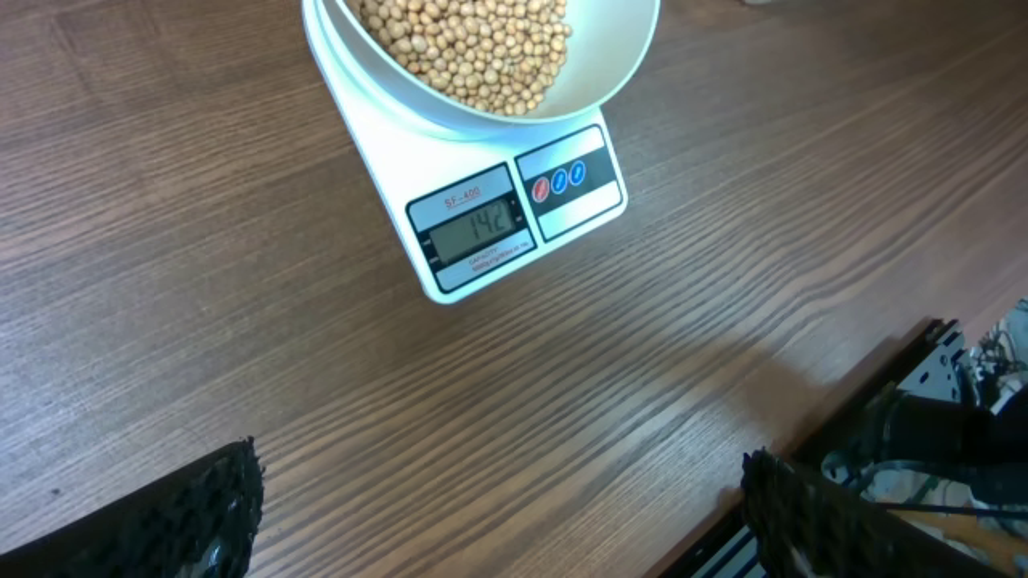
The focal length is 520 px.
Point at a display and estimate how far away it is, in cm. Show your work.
Location: (484, 225)
Edges: (435, 249), (510, 212)
Span in pixels = √((510 - 435)² + (249 - 212)²) = 84 px
Actual span ≈ 5.0 cm
Depth = focal length × actual span / span in pixels = 520 × 5.0 / 84 = 31.0 cm
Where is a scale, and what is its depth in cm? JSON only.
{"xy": [498, 195], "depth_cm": 30.3}
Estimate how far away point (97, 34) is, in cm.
24.1
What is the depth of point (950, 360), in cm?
49.2
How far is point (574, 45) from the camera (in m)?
0.29
